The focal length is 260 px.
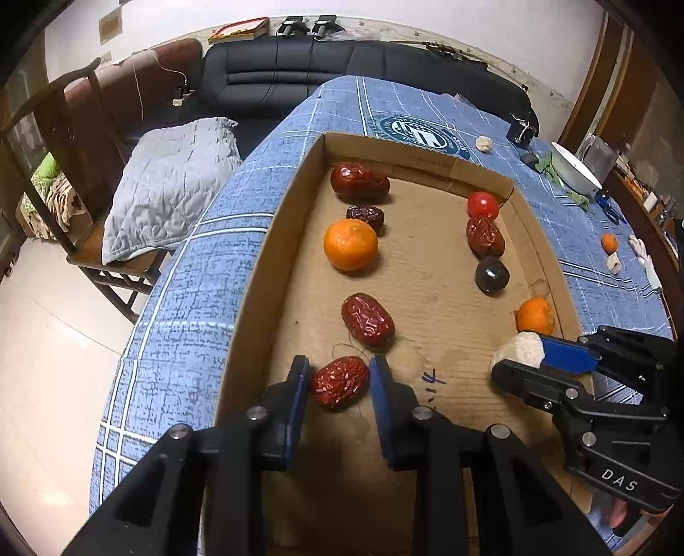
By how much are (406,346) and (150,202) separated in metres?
0.570

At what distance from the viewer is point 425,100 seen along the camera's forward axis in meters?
0.428

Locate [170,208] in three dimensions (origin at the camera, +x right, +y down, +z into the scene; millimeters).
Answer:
(-361, -187, 463)

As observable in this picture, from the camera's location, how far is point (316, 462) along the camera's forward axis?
10.3 centimetres

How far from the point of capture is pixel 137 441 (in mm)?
88

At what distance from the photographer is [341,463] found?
0.103m

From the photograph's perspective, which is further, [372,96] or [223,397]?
[372,96]

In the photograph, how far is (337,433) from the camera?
0.111 m

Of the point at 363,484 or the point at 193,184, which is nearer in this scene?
the point at 363,484

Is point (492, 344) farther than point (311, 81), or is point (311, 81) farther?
point (311, 81)

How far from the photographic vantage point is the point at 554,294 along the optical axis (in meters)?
0.150

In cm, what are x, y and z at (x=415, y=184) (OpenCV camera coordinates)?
(7.3, -10.4, 22.6)

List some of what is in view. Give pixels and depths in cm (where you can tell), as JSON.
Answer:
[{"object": "chair", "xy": [71, 160]}, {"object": "shallow cardboard tray", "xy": [274, 240], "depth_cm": 13.2}, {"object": "dark round fruit", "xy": [492, 275], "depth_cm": 15.4}, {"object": "white bowl", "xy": [575, 173]}, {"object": "red tomato", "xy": [483, 205], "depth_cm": 19.2}, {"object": "wrinkled red date", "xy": [340, 382], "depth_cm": 10.9}]

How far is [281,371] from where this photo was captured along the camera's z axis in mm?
125

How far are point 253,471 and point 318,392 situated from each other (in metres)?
0.057

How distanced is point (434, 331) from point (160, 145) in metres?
0.863

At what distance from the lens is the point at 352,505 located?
0.303 ft

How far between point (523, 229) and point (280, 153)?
0.241m
